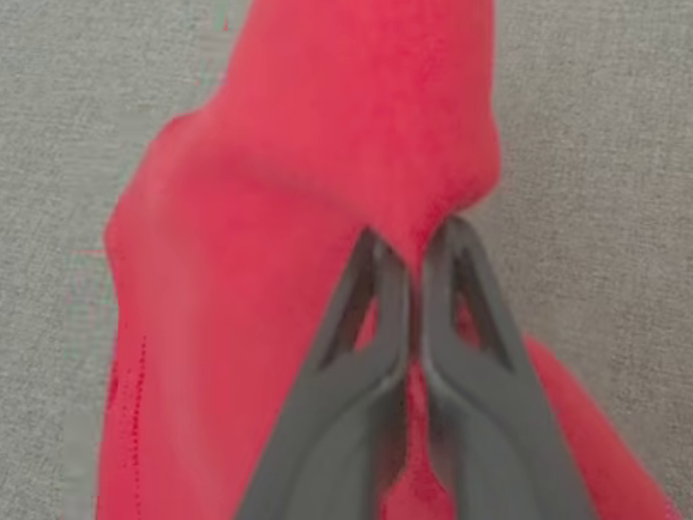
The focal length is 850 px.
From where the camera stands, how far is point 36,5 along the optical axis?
36.8 centimetres

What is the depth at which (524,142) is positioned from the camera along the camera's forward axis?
287 mm

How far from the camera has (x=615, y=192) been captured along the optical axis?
10.72 inches

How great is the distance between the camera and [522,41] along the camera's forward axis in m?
0.30

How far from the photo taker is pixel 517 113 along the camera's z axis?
0.29 metres

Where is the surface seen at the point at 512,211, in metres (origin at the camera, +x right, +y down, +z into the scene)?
(0.056, -0.016, 0.278)

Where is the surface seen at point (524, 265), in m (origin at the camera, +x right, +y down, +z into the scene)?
(0.058, 0.002, 0.270)

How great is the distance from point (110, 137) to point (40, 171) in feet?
0.09

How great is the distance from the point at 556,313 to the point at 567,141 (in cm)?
6.3

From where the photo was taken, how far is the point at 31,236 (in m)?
0.32

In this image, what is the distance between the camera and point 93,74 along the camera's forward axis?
0.34 metres

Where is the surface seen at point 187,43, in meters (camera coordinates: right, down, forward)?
(-0.063, -0.087, 0.339)

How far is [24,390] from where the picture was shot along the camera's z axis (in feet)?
0.98

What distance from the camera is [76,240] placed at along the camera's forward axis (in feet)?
1.03
